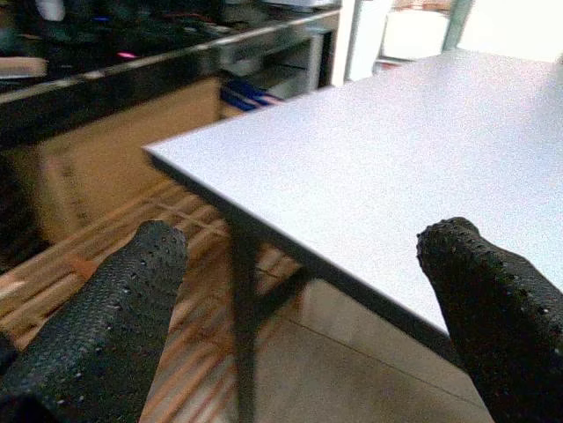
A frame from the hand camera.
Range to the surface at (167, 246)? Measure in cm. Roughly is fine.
9
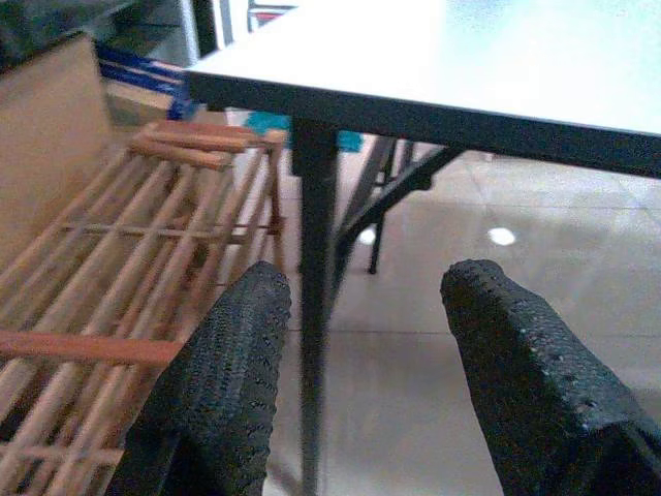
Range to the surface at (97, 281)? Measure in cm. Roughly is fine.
46
